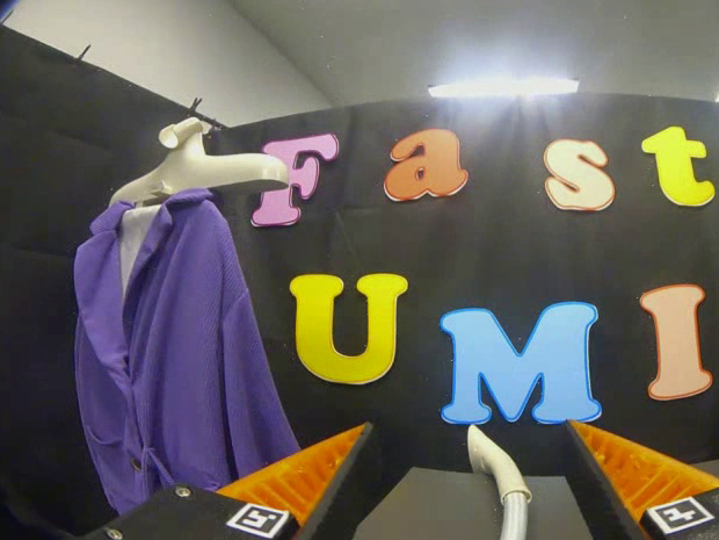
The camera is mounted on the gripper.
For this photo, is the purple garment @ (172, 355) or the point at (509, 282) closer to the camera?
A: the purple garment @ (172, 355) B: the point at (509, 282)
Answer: A
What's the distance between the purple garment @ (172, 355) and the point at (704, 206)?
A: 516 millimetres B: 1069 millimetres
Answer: B
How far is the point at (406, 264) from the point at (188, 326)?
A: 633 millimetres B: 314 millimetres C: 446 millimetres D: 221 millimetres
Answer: A
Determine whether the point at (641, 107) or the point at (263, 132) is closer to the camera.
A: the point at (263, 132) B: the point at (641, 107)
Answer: B
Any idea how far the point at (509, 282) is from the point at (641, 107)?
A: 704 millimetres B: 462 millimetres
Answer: A
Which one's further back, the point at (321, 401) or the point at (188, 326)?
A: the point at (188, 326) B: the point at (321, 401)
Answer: B
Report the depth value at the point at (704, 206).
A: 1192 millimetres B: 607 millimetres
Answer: B
